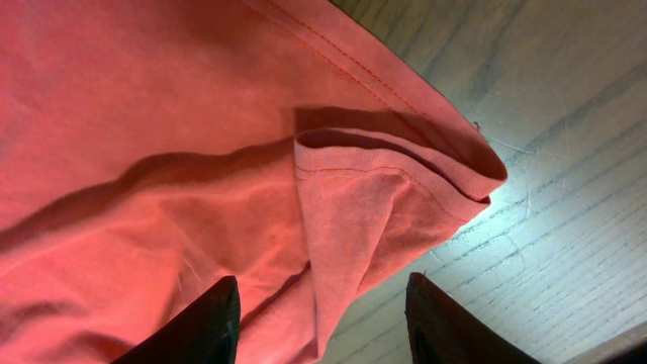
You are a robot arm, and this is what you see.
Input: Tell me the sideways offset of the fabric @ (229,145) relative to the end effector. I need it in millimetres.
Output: Left by 44mm.
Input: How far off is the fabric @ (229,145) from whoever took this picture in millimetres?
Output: About 158mm.
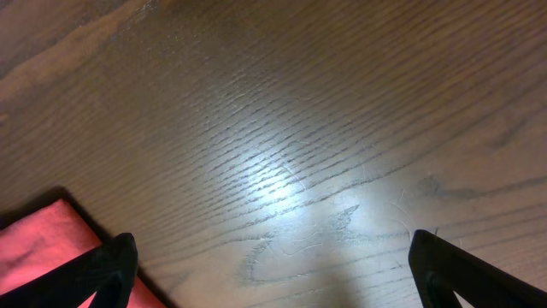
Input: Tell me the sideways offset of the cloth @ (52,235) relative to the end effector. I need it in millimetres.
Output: Left by 179mm.
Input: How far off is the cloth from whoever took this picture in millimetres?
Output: About 224mm.
